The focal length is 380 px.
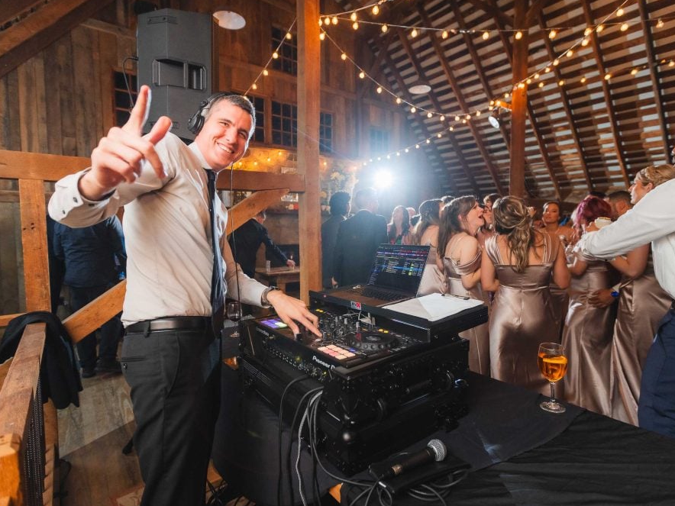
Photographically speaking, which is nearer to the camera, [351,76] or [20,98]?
[20,98]

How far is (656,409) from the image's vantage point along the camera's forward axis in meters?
1.59

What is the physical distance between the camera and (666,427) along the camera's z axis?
155 centimetres

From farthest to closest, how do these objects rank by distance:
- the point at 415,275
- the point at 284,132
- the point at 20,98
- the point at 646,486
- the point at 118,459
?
the point at 284,132
the point at 20,98
the point at 118,459
the point at 415,275
the point at 646,486

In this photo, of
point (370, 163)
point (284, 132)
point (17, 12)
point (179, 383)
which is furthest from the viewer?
point (370, 163)

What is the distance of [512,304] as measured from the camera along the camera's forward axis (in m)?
2.54

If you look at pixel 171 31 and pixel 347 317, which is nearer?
pixel 347 317

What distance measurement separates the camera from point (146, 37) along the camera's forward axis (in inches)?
84.0

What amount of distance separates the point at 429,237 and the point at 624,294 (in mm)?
1422

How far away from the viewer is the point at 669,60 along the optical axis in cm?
653

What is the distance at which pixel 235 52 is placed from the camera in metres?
7.86

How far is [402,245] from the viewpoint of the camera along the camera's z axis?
5.21 ft

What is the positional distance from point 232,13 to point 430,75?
5.82 m

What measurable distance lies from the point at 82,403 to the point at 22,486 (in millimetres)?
3204

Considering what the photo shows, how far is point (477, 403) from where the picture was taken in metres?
1.27

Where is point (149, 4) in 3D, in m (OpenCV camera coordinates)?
(-3.30, -4.36, 6.78)

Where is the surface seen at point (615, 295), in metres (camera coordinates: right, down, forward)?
(2.09, 0.32, 2.75)

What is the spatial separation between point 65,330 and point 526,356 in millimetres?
2745

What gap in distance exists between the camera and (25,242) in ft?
5.77

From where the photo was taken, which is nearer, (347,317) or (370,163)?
(347,317)

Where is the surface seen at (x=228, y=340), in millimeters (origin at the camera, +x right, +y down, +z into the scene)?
(-594, 478, 2101)

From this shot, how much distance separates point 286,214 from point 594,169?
7628 mm

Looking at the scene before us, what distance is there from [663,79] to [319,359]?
940 centimetres
